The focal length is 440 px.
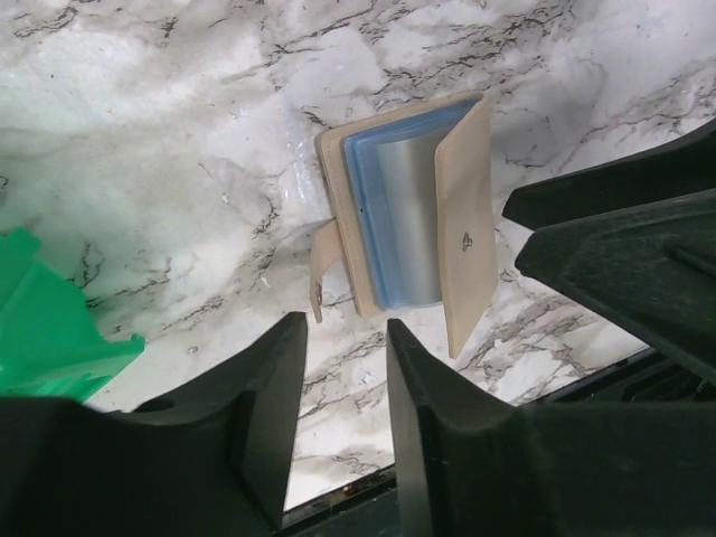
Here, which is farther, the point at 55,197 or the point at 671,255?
the point at 55,197

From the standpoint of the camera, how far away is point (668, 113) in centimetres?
25.9

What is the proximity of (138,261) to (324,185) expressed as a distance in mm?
90

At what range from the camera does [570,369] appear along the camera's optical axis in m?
0.338

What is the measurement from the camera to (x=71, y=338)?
6.07 inches

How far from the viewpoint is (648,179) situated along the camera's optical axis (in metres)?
0.175

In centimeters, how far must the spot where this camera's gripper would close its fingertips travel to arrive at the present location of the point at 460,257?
7.2

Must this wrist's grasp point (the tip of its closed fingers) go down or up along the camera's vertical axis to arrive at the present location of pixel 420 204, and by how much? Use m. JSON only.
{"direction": "up", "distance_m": 0.052}

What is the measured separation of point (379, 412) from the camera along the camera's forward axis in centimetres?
28.7

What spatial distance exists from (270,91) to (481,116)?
0.094m

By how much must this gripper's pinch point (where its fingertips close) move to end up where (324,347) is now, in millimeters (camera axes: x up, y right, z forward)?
(-23, -14, 99)

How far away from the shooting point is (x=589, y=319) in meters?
0.319

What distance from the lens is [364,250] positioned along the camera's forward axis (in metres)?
0.228

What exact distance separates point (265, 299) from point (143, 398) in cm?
8.1

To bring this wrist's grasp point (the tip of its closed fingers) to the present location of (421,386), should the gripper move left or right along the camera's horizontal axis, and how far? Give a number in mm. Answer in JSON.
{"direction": "right", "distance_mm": 18}

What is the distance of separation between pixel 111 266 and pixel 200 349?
60 mm

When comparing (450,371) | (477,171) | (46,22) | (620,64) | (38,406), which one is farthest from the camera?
(620,64)

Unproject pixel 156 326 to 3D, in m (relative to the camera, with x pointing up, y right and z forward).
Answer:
(-0.025, -0.098, 0.208)

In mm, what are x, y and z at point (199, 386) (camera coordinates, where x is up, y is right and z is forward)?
(-22, -32, 85)

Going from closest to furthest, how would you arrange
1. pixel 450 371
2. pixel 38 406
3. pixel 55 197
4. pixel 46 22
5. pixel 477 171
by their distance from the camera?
pixel 38 406
pixel 450 371
pixel 46 22
pixel 55 197
pixel 477 171

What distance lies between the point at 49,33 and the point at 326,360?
0.622 feet

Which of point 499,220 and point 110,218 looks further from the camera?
point 499,220

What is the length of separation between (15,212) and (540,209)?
213mm

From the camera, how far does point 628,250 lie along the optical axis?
4.48 inches

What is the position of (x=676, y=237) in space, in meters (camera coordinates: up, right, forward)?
(0.009, 0.080, 0.110)

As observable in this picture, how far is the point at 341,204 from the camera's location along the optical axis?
213mm
